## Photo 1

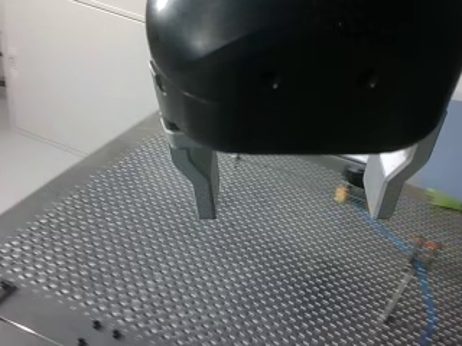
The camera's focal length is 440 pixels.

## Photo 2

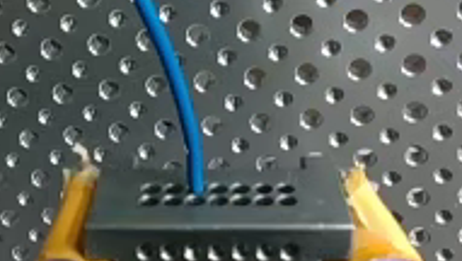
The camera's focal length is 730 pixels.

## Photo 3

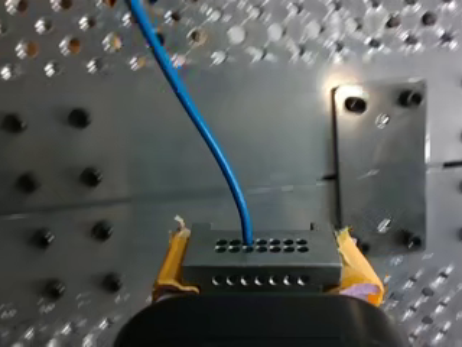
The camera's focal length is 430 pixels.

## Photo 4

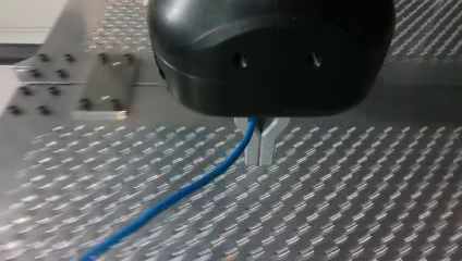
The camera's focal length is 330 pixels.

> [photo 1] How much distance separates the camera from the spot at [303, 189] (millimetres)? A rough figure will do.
946 millimetres
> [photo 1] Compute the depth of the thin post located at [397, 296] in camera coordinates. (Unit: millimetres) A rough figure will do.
689 millimetres
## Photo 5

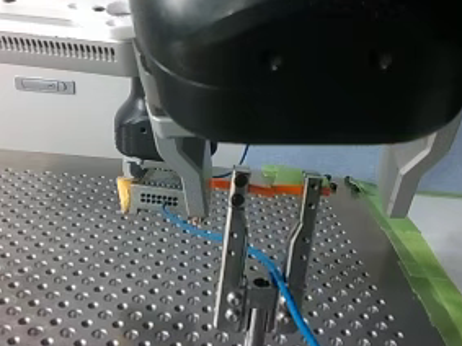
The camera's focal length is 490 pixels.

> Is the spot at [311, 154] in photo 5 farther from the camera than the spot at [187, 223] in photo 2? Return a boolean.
True
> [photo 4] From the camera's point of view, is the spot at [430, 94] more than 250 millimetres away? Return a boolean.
True
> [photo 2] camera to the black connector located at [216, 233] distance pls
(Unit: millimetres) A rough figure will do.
111 millimetres
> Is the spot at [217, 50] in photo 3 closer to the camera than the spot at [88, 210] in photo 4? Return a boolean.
True
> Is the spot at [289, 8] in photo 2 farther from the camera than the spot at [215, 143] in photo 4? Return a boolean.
False
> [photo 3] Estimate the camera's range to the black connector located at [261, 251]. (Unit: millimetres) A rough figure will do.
117 millimetres
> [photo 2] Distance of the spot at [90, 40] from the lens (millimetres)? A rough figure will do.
286 millimetres
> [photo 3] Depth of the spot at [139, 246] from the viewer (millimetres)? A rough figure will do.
238 millimetres
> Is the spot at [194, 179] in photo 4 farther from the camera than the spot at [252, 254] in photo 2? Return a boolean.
True
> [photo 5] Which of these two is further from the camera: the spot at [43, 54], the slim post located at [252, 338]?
The spot at [43, 54]
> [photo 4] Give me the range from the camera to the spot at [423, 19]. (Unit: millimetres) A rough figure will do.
513 millimetres
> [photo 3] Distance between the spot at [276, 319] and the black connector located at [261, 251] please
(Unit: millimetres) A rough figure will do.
42 millimetres
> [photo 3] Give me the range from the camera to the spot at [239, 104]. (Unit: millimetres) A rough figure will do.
226 millimetres
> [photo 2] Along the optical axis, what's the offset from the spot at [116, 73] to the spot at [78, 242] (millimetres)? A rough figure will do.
-176 millimetres
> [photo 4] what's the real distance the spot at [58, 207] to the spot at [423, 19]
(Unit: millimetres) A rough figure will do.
555 millimetres
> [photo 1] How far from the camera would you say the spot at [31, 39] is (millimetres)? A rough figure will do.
1854 millimetres
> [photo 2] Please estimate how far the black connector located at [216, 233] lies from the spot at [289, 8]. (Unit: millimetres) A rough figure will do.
174 millimetres
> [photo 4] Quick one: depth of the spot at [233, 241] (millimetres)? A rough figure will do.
264 millimetres
